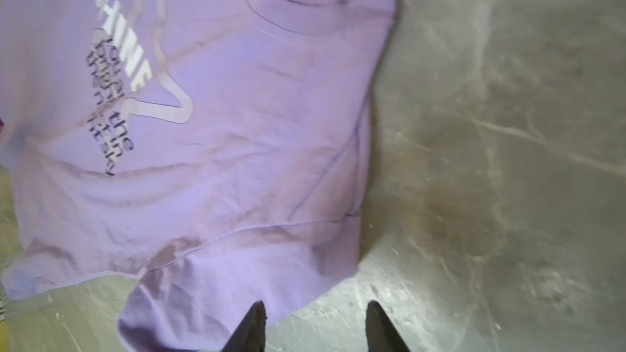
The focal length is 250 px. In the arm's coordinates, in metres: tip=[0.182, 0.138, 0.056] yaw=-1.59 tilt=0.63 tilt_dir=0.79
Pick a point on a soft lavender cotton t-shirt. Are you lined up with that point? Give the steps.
Soft lavender cotton t-shirt: at (184, 74)
Where the gripper would land if lowered vertically: (350, 265)
Error right in the picture ≈ -0.128 m
Error up in the picture ≈ 0.118 m
Picture right, in the arm's axes = (cos(yaw), sin(yaw)) = (cos(-1.59), sin(-1.59)) = (-0.019, -1.000)
Picture up, in the arm's axes = (-sin(yaw), cos(yaw)) = (1.000, -0.019)
Move = error right × picture right + error up × picture up = -0.128 × (-0.019, -1.000) + 0.118 × (1.000, -0.019) = (0.120, 0.126) m
Target = tip + move = (0.182, 0.138) + (0.120, 0.126) = (0.302, 0.264) m
Distance to move = √(0.120² + 0.126²) = 0.174 m
Lined up (within 0.02 m)? 0.174 ≥ 0.02, so no
